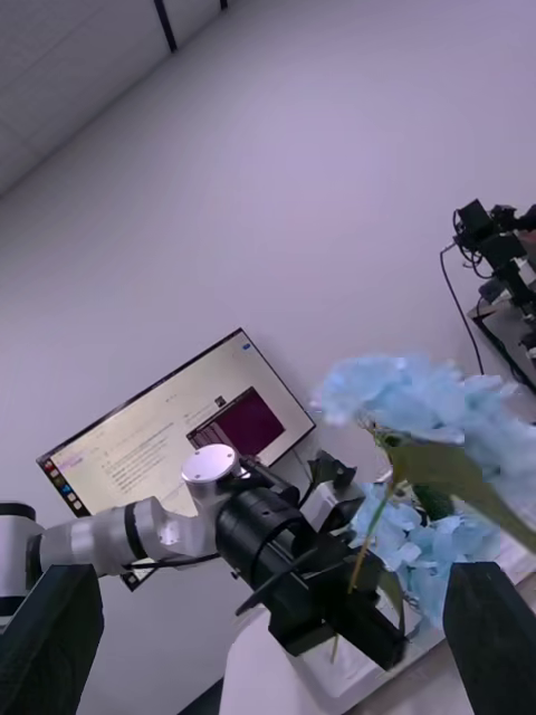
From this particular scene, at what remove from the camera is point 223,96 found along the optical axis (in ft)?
7.763

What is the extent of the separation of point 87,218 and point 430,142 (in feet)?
6.132

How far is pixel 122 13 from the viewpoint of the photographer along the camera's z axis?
6.807 ft

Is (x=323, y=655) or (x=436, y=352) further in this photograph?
(x=436, y=352)

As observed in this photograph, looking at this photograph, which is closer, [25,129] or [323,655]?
[323,655]

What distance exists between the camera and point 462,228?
0.905 metres

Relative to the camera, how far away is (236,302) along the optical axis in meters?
2.332

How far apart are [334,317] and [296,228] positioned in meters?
0.515

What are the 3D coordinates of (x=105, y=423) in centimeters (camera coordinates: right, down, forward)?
(-67.2, 27.9, 187.8)

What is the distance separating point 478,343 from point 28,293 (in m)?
2.414

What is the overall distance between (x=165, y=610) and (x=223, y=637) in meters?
0.339

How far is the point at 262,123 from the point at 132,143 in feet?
2.364

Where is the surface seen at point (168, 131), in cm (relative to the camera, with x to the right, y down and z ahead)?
(-51.4, -124.2, 237.7)

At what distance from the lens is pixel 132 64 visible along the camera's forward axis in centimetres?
231.6

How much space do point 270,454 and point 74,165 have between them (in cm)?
188.1

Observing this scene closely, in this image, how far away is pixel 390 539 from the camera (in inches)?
20.39

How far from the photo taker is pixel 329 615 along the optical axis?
0.341 metres

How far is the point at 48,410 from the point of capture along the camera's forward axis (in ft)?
7.677

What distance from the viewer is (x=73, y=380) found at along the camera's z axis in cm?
234.2

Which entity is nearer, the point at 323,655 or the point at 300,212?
the point at 323,655

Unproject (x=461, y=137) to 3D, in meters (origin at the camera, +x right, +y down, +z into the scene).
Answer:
(1.035, -1.148, 2.257)
